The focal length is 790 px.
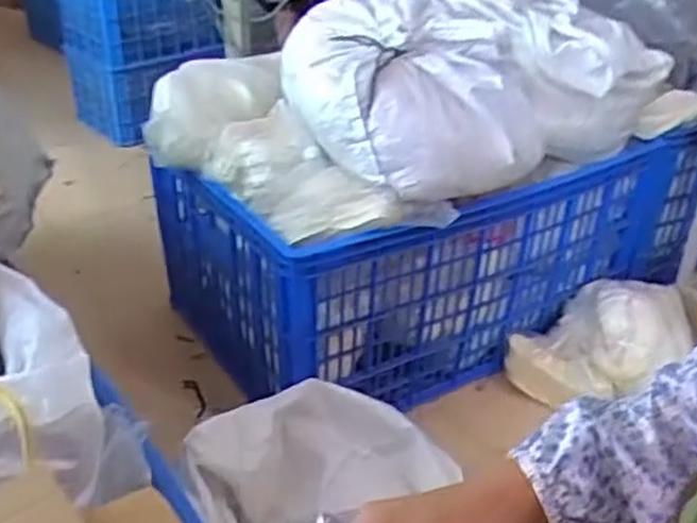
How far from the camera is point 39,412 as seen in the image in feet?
2.427

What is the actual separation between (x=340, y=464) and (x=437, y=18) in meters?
0.873

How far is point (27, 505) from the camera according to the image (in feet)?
1.927

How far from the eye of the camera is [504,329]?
180.3 cm

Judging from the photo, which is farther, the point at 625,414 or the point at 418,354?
the point at 418,354

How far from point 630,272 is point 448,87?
0.835m

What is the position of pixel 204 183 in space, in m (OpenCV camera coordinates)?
(-0.283, -0.154, 1.548)

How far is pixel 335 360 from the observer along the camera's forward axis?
1533 mm

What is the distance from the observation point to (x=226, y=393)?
185.1cm

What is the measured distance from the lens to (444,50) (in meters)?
1.482

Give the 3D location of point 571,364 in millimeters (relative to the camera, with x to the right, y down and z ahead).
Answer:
(508, 234, 1798)

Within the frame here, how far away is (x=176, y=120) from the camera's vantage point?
64.56 inches

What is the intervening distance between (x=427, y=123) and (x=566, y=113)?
410 mm

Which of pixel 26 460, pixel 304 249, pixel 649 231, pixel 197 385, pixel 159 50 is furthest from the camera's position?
pixel 159 50

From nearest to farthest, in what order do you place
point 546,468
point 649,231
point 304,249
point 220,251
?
point 546,468 < point 304,249 < point 220,251 < point 649,231

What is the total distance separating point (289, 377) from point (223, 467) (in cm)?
36.3

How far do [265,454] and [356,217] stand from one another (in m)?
0.443

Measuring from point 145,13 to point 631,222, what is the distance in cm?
165.1

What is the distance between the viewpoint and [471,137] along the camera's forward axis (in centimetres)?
145.2

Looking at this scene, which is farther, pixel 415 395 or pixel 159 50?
pixel 159 50

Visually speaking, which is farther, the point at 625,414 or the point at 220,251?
the point at 220,251

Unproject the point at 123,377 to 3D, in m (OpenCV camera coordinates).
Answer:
(-0.506, 0.262, 1.769)

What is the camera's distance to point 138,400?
1.763 m
